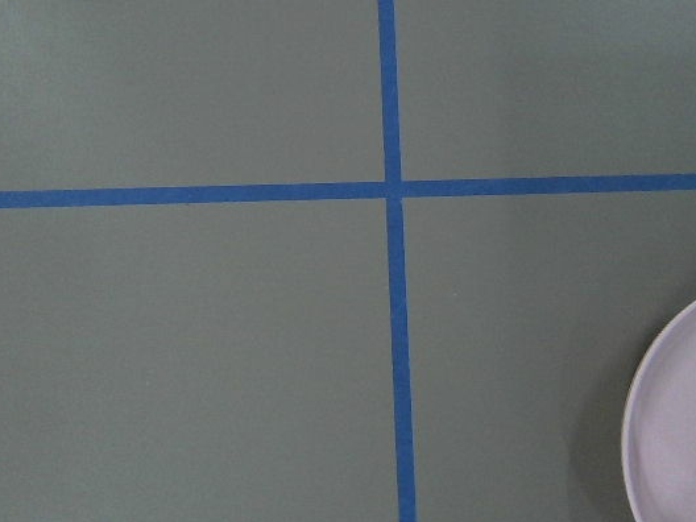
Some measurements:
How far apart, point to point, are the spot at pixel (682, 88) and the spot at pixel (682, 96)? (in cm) It comes to 0.5 centimeters.
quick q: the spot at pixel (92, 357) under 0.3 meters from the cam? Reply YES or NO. NO
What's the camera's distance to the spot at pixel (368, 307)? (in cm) Somewhere near 36.6 centimeters.
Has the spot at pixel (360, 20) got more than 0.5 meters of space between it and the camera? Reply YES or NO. NO
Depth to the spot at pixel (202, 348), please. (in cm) Depth: 36.2 centimeters.
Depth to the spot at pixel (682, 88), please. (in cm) Estimated at 38.1 centimeters.
